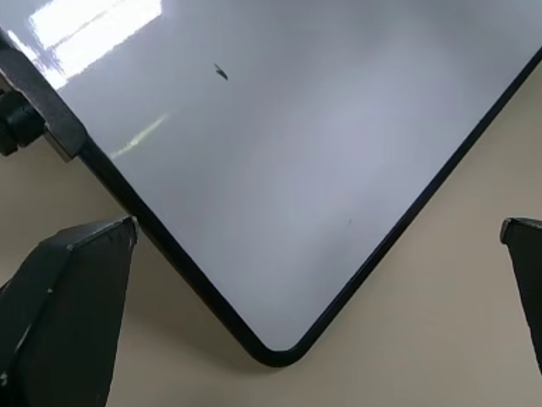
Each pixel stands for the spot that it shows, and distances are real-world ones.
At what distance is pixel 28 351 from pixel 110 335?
0.030 m

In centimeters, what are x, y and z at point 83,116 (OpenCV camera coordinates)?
(-4.9, -2.3, 14.6)

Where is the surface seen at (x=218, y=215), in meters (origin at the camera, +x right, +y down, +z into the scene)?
(-0.016, 0.004, 0.165)

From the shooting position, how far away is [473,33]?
0.219m

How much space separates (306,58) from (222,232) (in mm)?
64

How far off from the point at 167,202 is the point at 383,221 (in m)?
0.078

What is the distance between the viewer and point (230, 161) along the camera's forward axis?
0.550 feet

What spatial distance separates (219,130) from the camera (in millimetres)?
166

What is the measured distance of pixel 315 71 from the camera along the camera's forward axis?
7.21 inches

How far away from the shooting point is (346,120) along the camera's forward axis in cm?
18.9

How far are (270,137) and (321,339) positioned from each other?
6.9cm

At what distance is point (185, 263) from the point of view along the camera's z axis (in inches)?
6.32

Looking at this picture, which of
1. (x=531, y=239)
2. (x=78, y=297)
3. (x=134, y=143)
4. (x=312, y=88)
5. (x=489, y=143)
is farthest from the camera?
(x=489, y=143)

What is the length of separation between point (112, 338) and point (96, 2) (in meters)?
0.098

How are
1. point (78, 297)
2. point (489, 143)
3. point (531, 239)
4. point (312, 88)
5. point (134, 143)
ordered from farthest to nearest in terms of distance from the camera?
point (489, 143), point (312, 88), point (134, 143), point (531, 239), point (78, 297)

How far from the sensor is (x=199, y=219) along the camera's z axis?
0.532ft

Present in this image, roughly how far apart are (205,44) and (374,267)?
93mm

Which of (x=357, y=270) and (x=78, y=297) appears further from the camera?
(x=357, y=270)

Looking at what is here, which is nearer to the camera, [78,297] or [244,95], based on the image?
[78,297]

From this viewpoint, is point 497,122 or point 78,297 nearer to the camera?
point 78,297

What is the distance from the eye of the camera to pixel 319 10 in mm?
184

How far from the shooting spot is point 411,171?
20.1cm

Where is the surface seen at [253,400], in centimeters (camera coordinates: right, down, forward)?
(-0.6, 6.1, 17.4)
